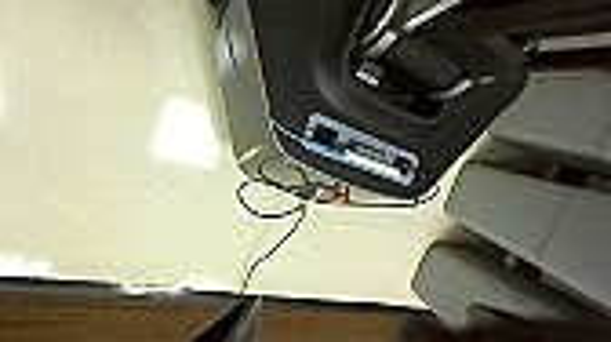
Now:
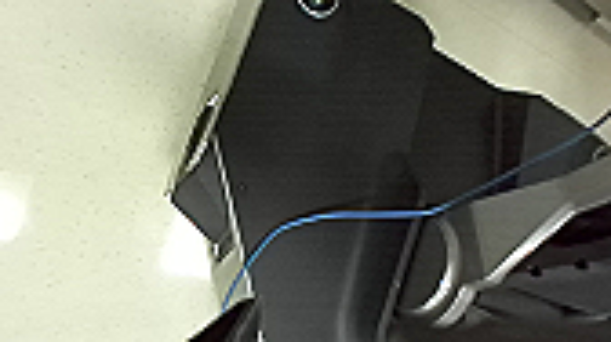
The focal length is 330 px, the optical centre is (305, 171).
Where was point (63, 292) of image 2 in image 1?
[79, 81]
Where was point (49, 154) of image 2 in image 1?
out of view
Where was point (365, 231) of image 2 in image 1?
out of view
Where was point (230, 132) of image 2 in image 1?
out of view
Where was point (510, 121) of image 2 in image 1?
out of view
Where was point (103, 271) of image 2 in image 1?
[112, 67]
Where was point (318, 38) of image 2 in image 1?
out of view
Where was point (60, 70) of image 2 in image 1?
out of view
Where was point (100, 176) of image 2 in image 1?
out of view
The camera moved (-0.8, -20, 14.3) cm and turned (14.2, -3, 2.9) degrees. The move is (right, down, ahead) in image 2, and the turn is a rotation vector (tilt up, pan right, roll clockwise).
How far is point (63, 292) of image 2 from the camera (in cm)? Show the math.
In image 1: (79, 81)
Lens distortion: small
Corrected for the turn = (79, 81) rotated by (-14.2, 3, -2.9) degrees = (108, 177)
Parallax in y = 177 − 292 = -115 px
Pixels from centre = 177 − 171 = 6 px
Depth = (focal length × move down − pixels from centre × move ahead) / parallax = (330 × (-20) − 6 × 14.3) / (-115) = (-6600 − 85.8) / (-115) = -6685.8 / (-115) = 58.1 cm
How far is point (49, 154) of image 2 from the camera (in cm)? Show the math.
In image 1: out of view, so can't triangulate
Depth ≈ 56.2 cm
